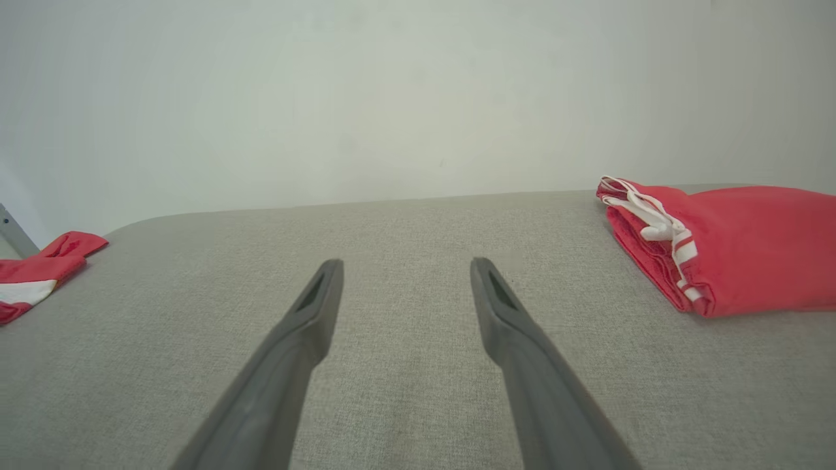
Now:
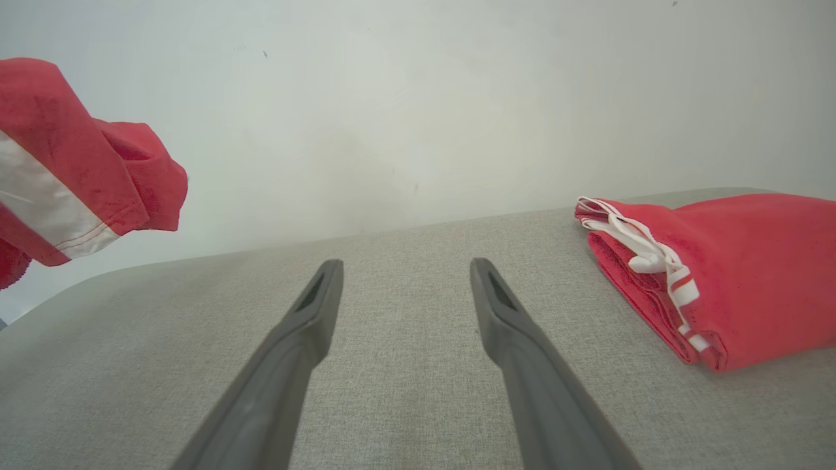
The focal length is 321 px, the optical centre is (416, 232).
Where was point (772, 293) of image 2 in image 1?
[762, 261]
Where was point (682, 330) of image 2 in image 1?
[679, 284]
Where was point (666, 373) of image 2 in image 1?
[662, 317]
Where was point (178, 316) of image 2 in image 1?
[236, 251]
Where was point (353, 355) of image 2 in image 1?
[395, 287]
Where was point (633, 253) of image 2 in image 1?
[646, 224]
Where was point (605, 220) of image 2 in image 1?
[623, 198]
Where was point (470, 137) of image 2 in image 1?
[503, 118]
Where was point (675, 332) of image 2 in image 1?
[674, 287]
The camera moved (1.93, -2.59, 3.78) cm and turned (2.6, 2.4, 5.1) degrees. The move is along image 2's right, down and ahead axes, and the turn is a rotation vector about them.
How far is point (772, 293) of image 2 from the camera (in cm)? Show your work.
In image 1: (762, 261)
Lens distortion: too large to triangulate
Depth by eye ≈ 16.9 cm
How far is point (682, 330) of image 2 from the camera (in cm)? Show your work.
In image 1: (679, 284)
Lens distortion: small
Without the rotation = (679, 284) rotated by (-2.6, -2.4, -5.1) degrees = (663, 275)
Shift in y = 275 − 330 = -55 px
Pixels from centre = 275 − 232 = 43 px
Depth = (focal length × move down − pixels from centre × move ahead) ÷ shift = (321 × (-2.59) − 43 × 3.78) ÷ (-55) = (-831.39 − 162.54) ÷ (-55) = -993.93 ÷ (-55) = 18.1 cm
